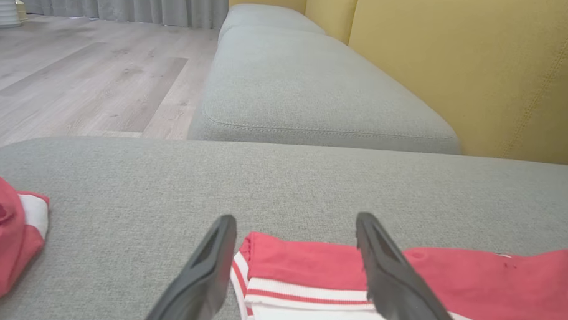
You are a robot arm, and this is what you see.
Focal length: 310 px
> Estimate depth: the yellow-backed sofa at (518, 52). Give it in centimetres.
The camera is 57.8 cm from the yellow-backed sofa at (518, 52).
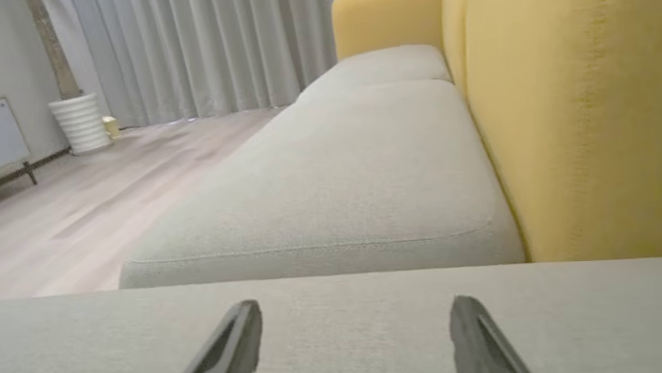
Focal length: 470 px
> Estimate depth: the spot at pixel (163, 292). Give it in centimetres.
The camera is 46.3 cm from the spot at pixel (163, 292).
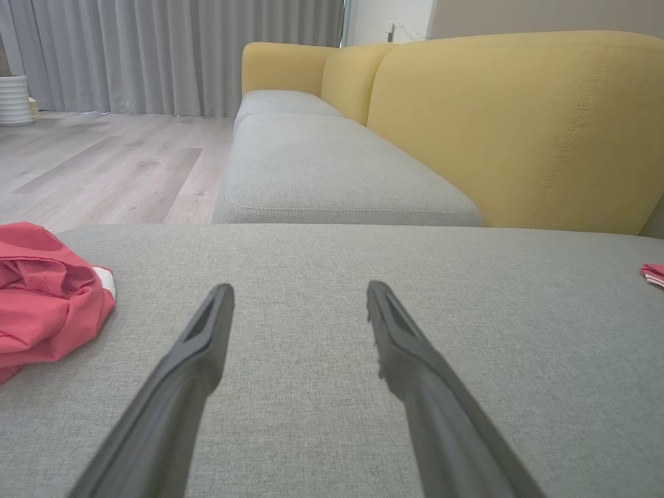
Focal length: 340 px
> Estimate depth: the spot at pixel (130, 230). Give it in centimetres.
The camera is 43.5 cm from the spot at pixel (130, 230).
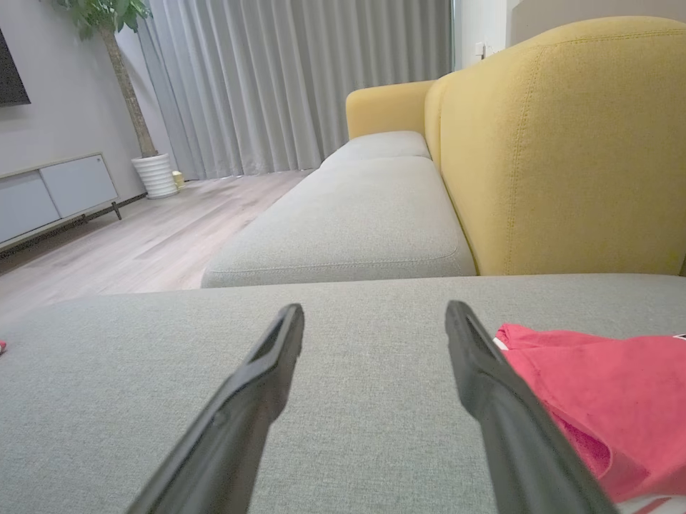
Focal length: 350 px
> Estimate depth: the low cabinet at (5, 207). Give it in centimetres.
The camera is 207.0 cm from the low cabinet at (5, 207).
